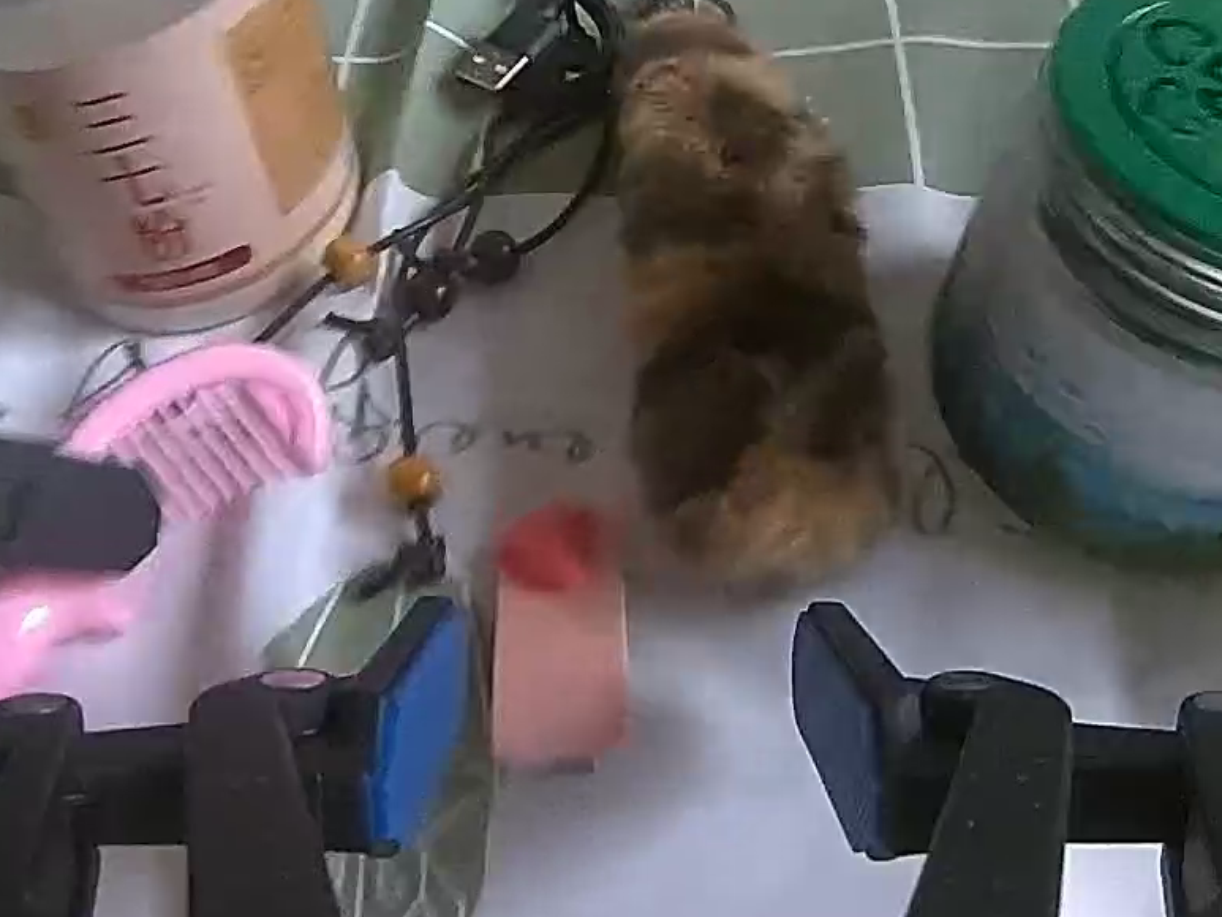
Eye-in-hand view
Prompt: If the picture were rotated 270 degrees clockwise, would the red heart appear above or below the green-lidded jar? Format: JSON
Response: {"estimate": "below"}

Prompt: Which way, leftward or rightward in the camera's view, must the green-lidded jar be slid to knock into the red heart? Format: JSON
Response: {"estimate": "leftward"}

Prompt: If you convert top-origin pixel y to y-up coordinates using y' = height - y, which has the smaller y', the red heart or the green-lidded jar? Format: JSON
Response: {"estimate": "the red heart"}

